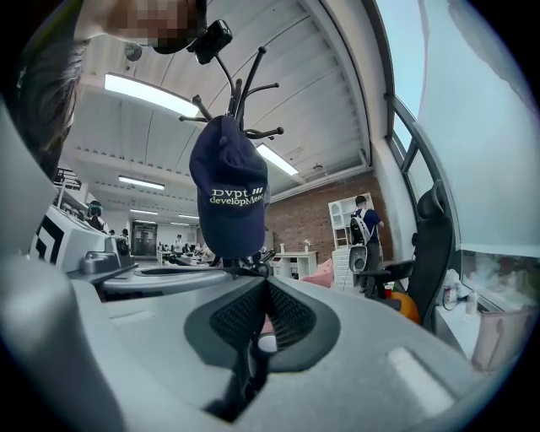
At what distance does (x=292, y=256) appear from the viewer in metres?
3.11

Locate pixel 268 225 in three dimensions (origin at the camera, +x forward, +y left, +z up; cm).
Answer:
(427.7, -3.3, -46.6)

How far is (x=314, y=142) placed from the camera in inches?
87.87

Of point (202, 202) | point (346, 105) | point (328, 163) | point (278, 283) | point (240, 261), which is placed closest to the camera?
point (278, 283)

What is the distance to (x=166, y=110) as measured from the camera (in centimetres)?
107.7

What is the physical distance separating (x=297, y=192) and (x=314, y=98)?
8.302 feet

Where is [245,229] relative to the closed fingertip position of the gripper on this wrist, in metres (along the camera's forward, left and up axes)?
(0.101, 0.029, 0.025)

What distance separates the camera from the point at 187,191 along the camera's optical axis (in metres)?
3.60

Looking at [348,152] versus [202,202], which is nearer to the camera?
[202,202]

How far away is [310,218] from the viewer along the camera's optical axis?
339.5 centimetres

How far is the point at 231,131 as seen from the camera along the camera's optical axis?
0.19 metres

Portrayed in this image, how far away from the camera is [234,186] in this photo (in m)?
0.20

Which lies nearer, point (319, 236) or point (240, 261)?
point (240, 261)

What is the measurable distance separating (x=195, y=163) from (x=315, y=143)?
267.0 centimetres

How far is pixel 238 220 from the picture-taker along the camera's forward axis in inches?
7.83

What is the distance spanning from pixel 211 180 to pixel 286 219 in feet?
12.35

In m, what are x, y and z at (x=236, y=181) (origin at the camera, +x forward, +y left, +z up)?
(0.195, 0.049, 0.048)

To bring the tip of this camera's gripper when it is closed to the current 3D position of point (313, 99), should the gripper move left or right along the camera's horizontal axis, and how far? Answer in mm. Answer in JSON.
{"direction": "right", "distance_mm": 646}

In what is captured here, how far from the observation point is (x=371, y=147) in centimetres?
198.3

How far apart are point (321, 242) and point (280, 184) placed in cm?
205.4

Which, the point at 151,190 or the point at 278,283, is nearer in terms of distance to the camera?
the point at 278,283

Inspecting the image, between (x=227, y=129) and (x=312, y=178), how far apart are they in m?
3.86

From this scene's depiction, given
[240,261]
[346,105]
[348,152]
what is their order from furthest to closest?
[348,152], [346,105], [240,261]

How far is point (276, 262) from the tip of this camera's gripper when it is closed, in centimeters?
346.3

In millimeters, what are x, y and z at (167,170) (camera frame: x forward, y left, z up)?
(2502, 2414, 1012)

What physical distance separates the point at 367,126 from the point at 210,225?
2.73 metres

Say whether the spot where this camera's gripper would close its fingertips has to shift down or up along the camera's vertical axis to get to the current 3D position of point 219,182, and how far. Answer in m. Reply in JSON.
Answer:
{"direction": "up", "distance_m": 0.099}
